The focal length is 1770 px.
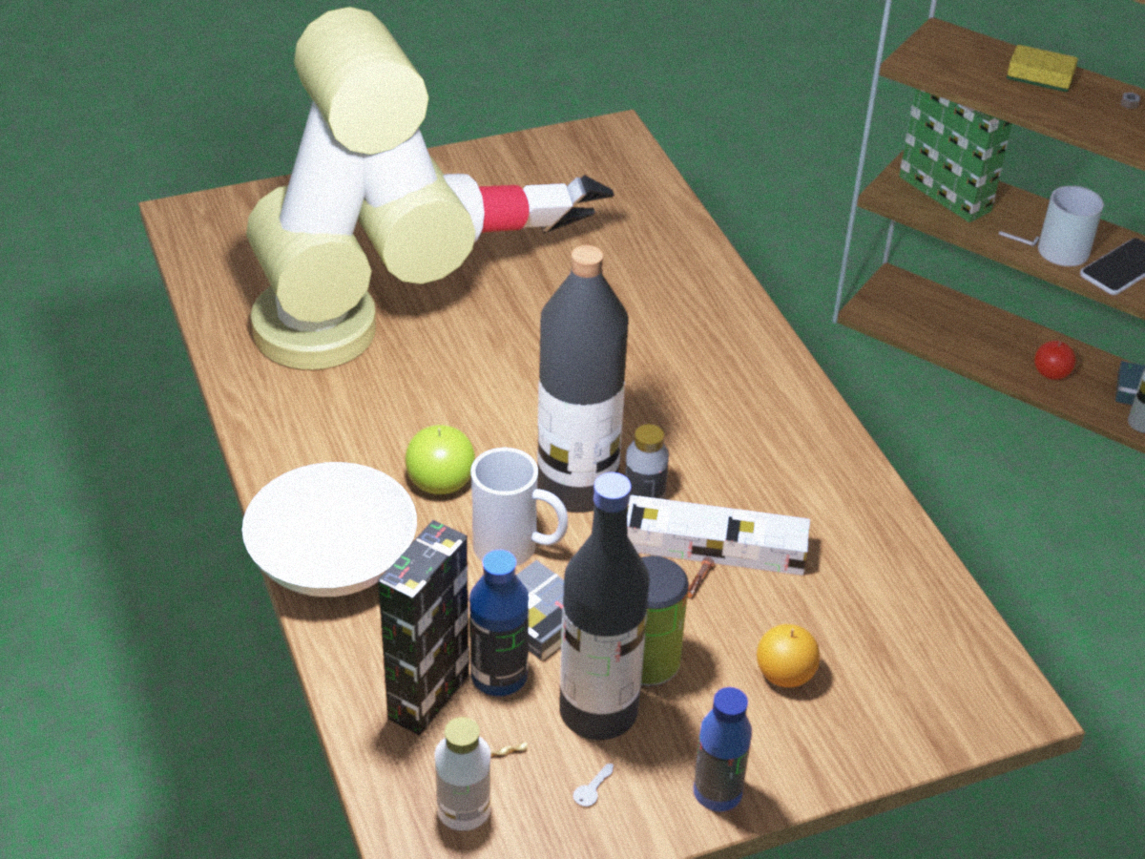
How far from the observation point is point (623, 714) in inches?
64.98

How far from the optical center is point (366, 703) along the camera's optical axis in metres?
1.690

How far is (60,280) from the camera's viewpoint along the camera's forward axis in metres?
3.296

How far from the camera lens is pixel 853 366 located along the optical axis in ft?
10.441

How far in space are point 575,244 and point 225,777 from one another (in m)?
0.916

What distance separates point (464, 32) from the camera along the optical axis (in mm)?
3980

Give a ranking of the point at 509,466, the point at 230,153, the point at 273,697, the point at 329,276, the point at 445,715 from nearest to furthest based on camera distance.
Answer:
the point at 445,715
the point at 509,466
the point at 329,276
the point at 273,697
the point at 230,153

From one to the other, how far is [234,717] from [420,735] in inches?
38.64

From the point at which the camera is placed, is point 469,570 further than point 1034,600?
No

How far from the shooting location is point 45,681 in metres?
2.610

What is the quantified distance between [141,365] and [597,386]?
1.578m

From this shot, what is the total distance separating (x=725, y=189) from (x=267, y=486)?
1931 millimetres

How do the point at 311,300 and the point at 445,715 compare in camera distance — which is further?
the point at 311,300

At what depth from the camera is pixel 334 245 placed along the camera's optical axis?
1941 millimetres

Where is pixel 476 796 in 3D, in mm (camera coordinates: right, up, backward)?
(-84, -323, -1560)

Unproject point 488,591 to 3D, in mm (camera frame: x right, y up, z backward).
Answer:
(-77, -148, -1619)

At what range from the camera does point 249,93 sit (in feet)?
12.387
